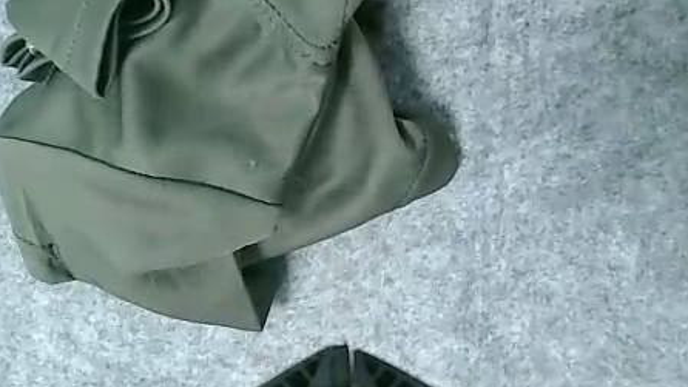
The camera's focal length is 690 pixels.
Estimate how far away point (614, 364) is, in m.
0.235
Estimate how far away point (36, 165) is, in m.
0.226
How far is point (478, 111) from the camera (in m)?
0.235
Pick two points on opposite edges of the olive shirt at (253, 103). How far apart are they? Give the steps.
Real span ≈ 13.0 cm
Endpoints: (11, 103), (391, 103)
Span in the image = 391 − 11 = 380 px
